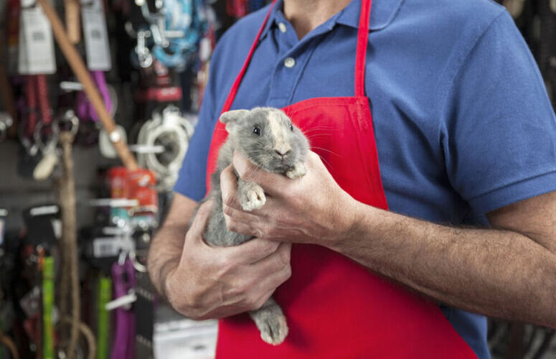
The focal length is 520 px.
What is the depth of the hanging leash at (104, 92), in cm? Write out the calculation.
Edges: (94, 71), (94, 122)
Physical size ~ 27.3 cm
Size in pixels = 122 - 71 = 51 px
Distance = focal length * physical size / size in pixels = 520 * 27.3 / 51 = 278.4 cm
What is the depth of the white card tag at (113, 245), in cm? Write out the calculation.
Edges: (92, 248), (134, 244)
Physical size ~ 22.1 cm
Size in pixels = sqrt((134 - 92)**2 + (248 - 244)**2) = 42 px
Distance = focal length * physical size / size in pixels = 520 * 22.1 / 42 = 273.6 cm
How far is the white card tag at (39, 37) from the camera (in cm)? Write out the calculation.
Edges: (36, 0), (36, 75)
Physical size ~ 36.0 cm
Size in pixels = 75 - 0 = 75 px
Distance = focal length * physical size / size in pixels = 520 * 36.0 / 75 = 249.6 cm
